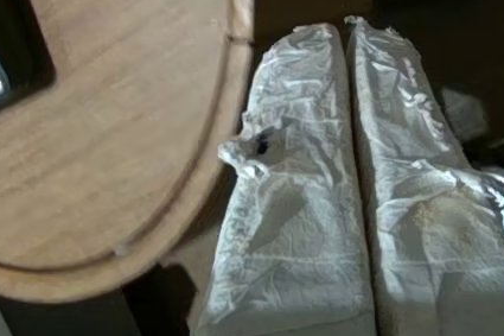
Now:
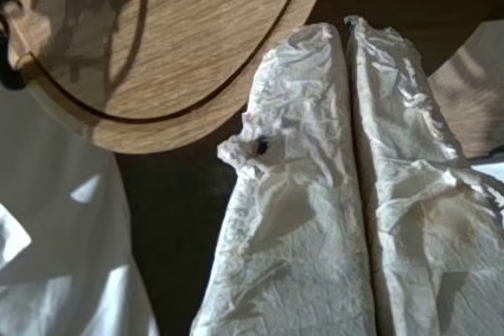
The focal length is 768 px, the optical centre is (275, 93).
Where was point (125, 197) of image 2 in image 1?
[5, 325]
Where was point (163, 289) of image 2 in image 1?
out of view
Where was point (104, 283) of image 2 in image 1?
out of view
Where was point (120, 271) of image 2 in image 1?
out of view
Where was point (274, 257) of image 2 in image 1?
on the gripper
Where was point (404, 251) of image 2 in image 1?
on the gripper
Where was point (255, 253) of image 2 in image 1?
on the gripper
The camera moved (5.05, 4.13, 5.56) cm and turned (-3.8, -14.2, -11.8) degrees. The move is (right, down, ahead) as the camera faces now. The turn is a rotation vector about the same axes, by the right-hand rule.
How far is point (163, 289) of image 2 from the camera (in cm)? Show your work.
Same point in image 1: out of view, so can't triangulate
Depth ≈ 97.6 cm
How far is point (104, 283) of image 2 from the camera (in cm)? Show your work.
Same point in image 1: out of view, so can't triangulate
Depth ≈ 91.6 cm
